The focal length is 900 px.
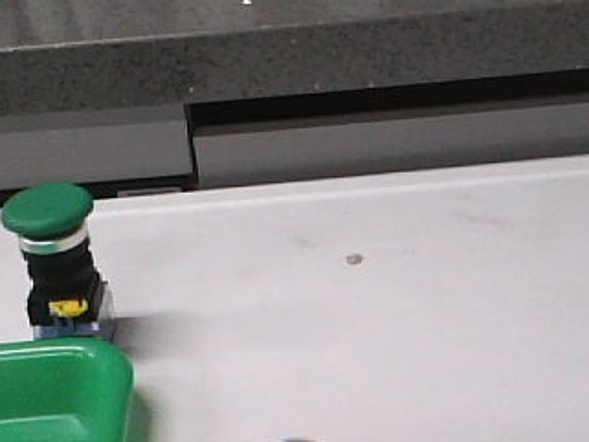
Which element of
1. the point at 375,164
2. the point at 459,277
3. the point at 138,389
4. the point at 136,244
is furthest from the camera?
the point at 375,164

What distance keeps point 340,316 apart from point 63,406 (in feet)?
0.44

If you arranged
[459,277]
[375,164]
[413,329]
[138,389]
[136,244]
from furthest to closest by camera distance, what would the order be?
[375,164] → [136,244] → [459,277] → [413,329] → [138,389]

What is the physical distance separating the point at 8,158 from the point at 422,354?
0.28 meters

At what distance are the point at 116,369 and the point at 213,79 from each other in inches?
7.92

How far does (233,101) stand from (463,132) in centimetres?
13.9

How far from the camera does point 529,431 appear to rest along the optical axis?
0.35 metres

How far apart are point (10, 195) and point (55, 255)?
195 mm

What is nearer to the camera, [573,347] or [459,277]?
[573,347]

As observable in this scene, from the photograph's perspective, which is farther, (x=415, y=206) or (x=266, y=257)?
(x=415, y=206)

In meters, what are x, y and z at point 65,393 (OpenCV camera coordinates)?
(-0.096, 0.072, 0.372)

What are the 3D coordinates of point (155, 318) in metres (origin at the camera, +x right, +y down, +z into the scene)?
(-0.068, 0.047, 0.433)

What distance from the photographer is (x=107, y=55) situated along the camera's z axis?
1.619 ft

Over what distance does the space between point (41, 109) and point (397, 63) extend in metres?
0.20

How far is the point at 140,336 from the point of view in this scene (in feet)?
1.38

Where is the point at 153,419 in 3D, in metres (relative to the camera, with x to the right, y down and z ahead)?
(-0.059, 0.082, 0.369)

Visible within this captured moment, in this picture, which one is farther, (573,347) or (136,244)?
(136,244)

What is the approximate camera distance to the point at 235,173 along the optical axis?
554 mm

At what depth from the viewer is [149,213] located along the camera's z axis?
527 mm

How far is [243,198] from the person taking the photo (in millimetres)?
535

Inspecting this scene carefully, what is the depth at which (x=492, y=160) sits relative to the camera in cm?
56.0

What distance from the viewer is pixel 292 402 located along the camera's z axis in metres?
0.37

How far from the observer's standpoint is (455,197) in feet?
1.70
